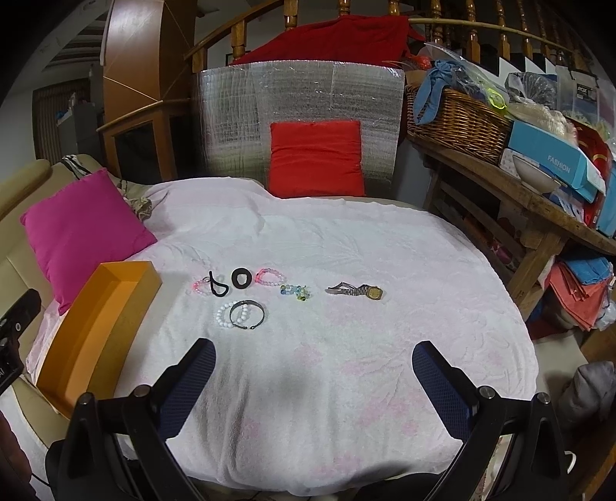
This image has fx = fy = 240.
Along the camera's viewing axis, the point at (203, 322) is 39.0 cm out.
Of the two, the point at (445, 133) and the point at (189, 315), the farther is the point at (445, 133).
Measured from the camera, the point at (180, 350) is 34.0 cm away.
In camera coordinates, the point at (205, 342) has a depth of 9.8 cm.
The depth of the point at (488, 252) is 78.8 cm.
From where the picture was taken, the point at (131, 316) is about 34.6 cm away.
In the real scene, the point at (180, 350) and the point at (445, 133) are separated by 94.8 cm, point to point.
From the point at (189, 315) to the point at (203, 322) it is 3.6 cm.
